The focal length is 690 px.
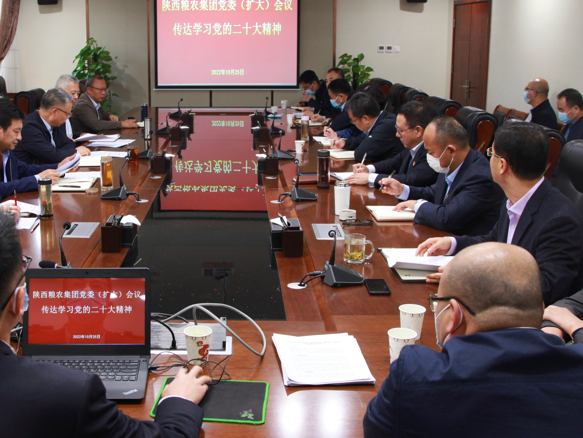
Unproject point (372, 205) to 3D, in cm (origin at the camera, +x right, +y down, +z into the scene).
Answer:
(39, -7, 344)

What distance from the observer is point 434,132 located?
3292 millimetres

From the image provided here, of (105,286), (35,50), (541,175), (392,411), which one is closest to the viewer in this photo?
(392,411)

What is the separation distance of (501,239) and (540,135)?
39 centimetres

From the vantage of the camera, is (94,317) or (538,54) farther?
(538,54)

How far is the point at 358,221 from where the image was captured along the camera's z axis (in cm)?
309

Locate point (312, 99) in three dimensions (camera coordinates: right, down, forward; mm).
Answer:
(256, -1547, 8955)

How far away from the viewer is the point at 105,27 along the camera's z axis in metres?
10.2

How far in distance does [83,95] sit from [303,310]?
16.5 ft

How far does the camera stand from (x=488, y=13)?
9.28 m

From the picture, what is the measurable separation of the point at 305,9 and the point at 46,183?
26.8ft

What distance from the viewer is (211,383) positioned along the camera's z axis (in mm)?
1588

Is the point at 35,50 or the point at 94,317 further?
the point at 35,50

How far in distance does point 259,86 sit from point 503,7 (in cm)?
359

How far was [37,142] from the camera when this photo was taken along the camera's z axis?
14.8 feet

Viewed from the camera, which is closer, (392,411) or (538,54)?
(392,411)

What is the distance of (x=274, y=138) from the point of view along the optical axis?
20.0 ft

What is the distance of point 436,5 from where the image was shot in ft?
35.4

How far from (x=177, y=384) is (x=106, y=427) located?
386mm

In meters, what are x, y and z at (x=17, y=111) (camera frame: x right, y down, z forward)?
(-1.48, -0.58, 3.57)

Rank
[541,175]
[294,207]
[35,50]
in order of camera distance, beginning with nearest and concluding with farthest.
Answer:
[541,175] → [294,207] → [35,50]

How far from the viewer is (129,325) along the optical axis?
1.62 metres

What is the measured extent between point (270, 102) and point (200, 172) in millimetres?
5988
